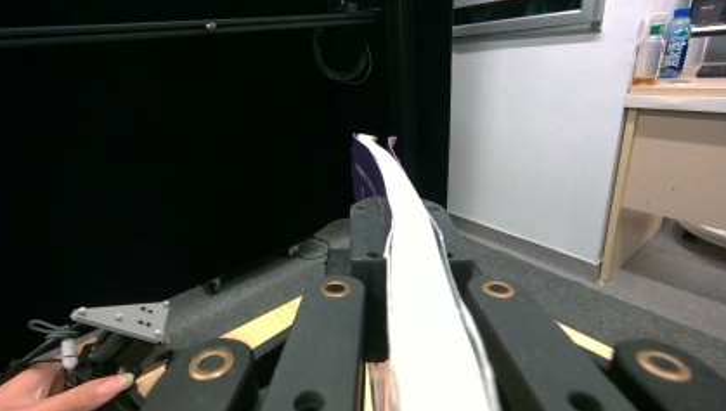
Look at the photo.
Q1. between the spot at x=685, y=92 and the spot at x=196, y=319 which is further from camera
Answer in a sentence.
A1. Looking at the spot at x=685, y=92 and the spot at x=196, y=319, the one further back is the spot at x=196, y=319.

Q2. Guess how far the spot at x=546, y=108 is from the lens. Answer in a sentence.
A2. Along the camera's viewing axis, the spot at x=546, y=108 is 1.40 m out.

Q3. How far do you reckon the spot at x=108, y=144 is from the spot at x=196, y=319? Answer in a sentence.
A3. In the real scene, the spot at x=108, y=144 and the spot at x=196, y=319 are separated by 0.73 m, point to point.

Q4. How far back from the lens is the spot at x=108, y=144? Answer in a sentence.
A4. The photo places the spot at x=108, y=144 at a depth of 1.09 m.

